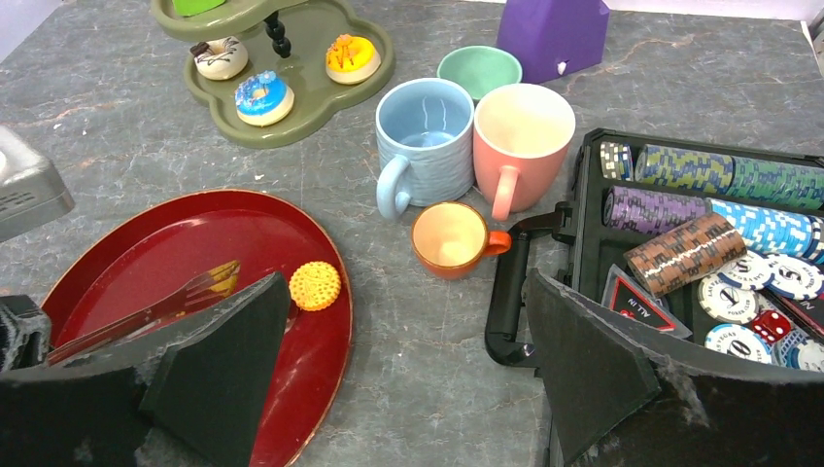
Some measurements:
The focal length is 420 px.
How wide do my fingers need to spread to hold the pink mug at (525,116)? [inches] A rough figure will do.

Approximately 3 inches.

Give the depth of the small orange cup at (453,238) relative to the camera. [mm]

About 354 millimetres from the camera.

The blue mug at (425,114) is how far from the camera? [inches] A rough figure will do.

17 inches, roughly.

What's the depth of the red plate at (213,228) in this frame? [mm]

I'd say 443 millimetres.

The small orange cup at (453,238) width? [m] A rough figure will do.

Just about 0.06 metres.

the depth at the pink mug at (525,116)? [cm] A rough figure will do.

Depth: 37 centimetres.

